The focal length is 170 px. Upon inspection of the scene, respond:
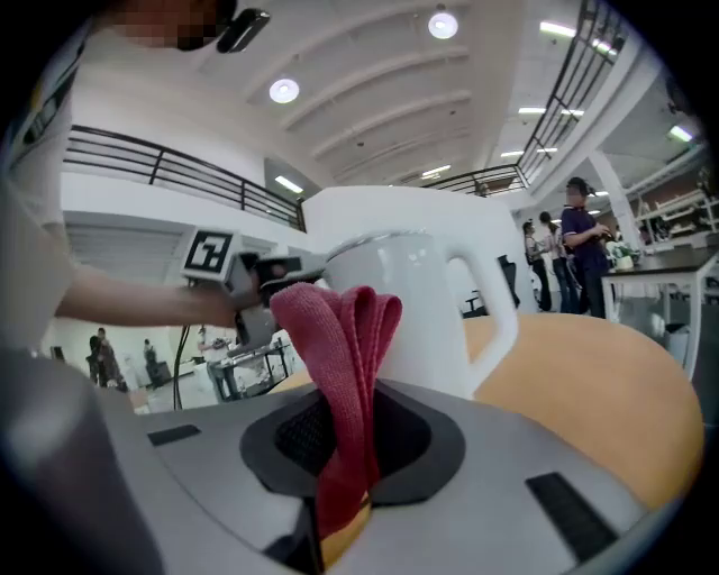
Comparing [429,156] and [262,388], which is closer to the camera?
[262,388]

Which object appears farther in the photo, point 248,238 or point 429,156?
point 429,156

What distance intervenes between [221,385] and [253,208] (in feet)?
9.81

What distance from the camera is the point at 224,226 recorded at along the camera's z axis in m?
2.02

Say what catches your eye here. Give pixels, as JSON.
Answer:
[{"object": "cloth", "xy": [337, 359]}, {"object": "kettle", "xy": [429, 317]}]

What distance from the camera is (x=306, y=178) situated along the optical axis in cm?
450.5

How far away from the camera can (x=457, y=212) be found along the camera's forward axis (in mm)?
2579

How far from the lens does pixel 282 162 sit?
3.70 metres

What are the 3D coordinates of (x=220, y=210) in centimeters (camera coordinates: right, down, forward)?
(-197.0, -123.7, 196.4)

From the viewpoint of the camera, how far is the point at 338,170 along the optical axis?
585.7 cm

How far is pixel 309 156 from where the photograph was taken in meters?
4.70

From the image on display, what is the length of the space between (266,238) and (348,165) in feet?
17.15

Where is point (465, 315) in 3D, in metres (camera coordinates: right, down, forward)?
(1.601, 0.294, 2.217)

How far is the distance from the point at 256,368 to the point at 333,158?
22.523 ft

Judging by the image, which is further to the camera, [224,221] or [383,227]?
[383,227]

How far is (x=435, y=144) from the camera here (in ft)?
16.16

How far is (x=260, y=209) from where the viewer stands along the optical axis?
2889 mm

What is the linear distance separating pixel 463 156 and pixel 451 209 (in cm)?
608.6
